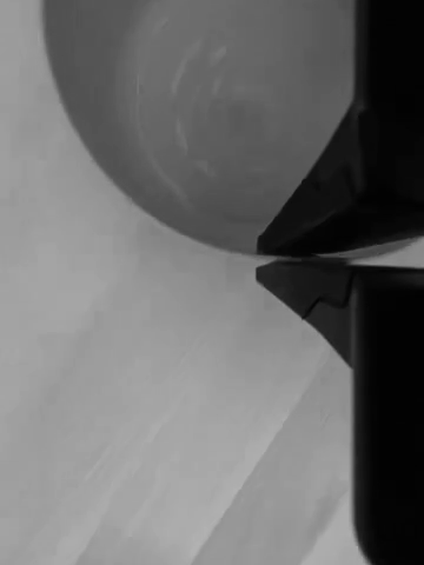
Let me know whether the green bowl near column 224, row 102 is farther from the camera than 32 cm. No
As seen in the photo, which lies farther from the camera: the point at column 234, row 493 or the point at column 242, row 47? The point at column 234, row 493
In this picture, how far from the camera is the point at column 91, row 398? 14.6 cm
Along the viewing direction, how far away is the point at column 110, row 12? 12.4 cm
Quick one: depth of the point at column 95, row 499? 15.3 cm
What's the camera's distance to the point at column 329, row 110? 14.4 cm
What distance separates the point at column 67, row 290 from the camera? 13.9 cm
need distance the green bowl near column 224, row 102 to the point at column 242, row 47 2.0 cm
